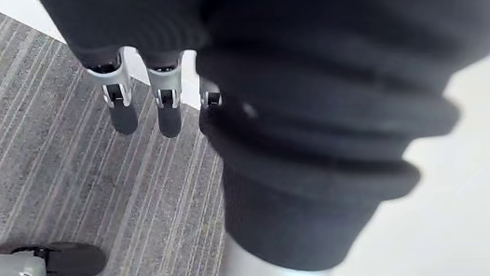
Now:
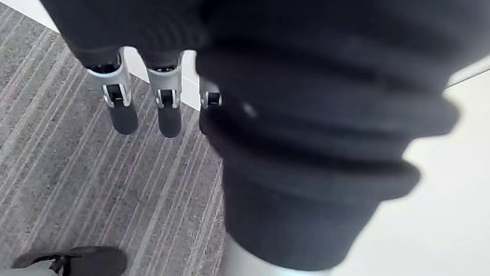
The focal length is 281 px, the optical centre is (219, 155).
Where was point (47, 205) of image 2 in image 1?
[22, 195]
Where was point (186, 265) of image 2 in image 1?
[166, 245]
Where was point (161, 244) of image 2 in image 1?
[140, 226]
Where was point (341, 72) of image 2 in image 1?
on the gripper
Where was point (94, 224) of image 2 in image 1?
[71, 210]
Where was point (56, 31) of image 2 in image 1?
[17, 19]
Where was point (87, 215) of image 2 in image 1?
[63, 203]
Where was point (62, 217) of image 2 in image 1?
[38, 206]
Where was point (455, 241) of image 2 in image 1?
hidden
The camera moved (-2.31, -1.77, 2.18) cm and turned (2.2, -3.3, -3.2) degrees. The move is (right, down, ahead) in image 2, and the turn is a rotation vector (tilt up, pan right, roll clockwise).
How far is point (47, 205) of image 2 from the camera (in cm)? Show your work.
In image 1: (22, 195)
Lens distortion: small
With the camera's turn undone = (22, 195) rotated by (-2.2, 3.3, 3.2) degrees = (42, 194)
Disparity in y = 194 - 205 = -11 px
Pixels from centre = 194 - 155 = 39 px
Depth = (focal length * move down - pixels from centre * move ahead) / disparity = (281 * (-1.77) - 39 * 2.18) / (-11) = (-497.37 - 85.02) / (-11) = -582.39 / (-11) = 52.9 cm
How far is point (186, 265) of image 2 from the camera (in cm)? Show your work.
In image 1: (166, 245)
Lens distortion: small
With the camera's turn undone = (166, 245) rotated by (-2.2, 3.3, 3.2) degrees = (177, 253)
Disparity in y = 253 - 265 = -12 px
Pixels from centre = 253 - 155 = 98 px
Depth = (focal length * move down - pixels from centre * move ahead) / disparity = (281 * (-1.77) - 98 * 2.18) / (-12) = (-497.37 - 213.64) / (-12) = -711.01 / (-12) = 59.3 cm
